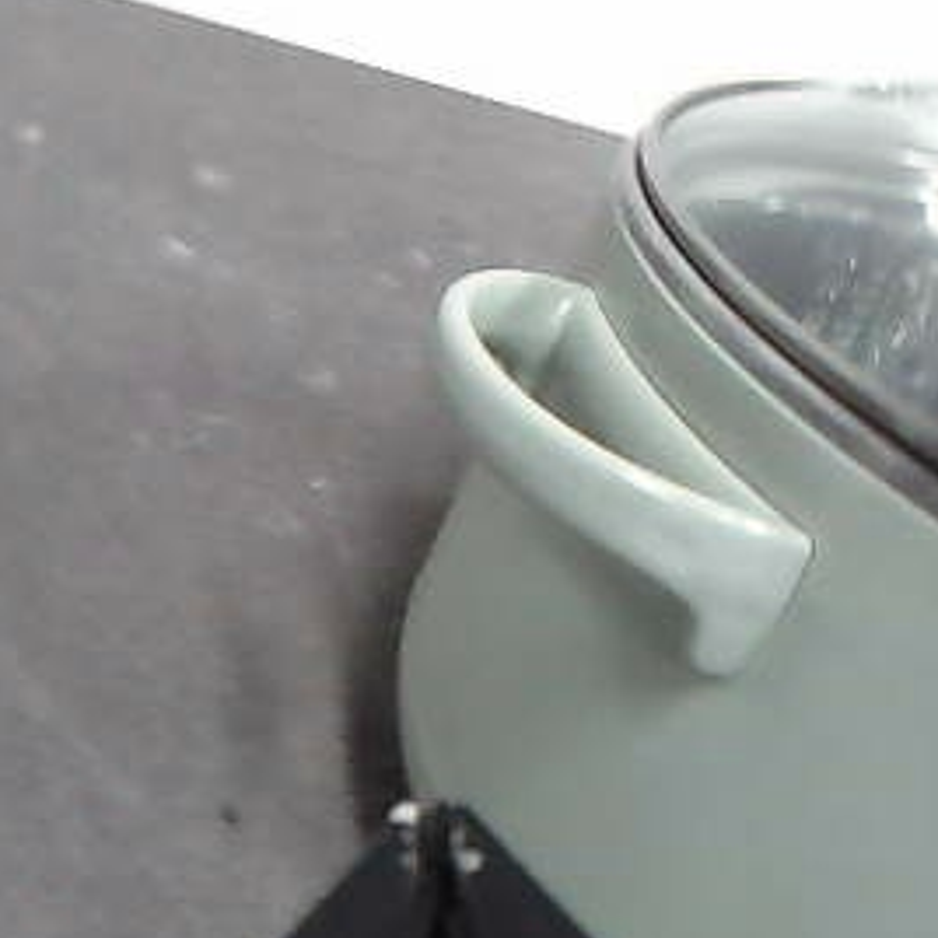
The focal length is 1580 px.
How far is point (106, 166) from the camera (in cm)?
55.0
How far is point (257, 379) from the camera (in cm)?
46.0
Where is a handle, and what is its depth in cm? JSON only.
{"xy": [624, 470], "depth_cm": 22.0}
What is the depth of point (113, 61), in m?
0.639
